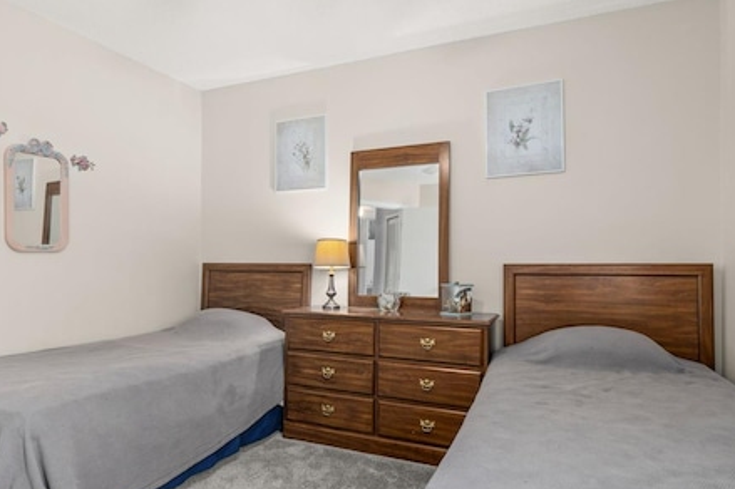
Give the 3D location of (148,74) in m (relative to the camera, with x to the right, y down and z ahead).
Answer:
(-1.65, -1.27, 3.63)

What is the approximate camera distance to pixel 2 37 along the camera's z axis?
263 centimetres

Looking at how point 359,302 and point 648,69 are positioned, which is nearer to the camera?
point 648,69

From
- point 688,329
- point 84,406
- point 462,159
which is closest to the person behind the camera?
point 84,406

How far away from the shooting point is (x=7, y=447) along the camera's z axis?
5.25 ft

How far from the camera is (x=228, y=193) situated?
13.1ft

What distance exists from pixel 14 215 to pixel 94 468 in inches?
63.7

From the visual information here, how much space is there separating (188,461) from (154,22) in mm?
2543

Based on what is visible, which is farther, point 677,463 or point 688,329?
point 688,329

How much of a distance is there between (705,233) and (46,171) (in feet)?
12.4

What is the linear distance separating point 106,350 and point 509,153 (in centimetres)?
270

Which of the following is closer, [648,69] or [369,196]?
[648,69]

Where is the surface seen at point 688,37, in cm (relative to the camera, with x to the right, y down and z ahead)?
(173, -111, 288)

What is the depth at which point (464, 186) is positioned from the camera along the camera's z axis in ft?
10.7

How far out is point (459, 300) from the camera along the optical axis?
9.73 ft

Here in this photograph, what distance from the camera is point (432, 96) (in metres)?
3.36

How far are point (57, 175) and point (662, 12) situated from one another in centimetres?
364

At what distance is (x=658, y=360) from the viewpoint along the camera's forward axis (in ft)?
7.85

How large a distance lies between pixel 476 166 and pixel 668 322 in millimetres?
1390

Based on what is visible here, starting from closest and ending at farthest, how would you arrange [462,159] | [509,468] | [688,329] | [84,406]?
[509,468]
[84,406]
[688,329]
[462,159]

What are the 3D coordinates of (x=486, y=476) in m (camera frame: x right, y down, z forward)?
(0.28, 0.56, 1.17)

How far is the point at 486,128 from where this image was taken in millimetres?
3212

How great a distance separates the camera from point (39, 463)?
1.66 meters
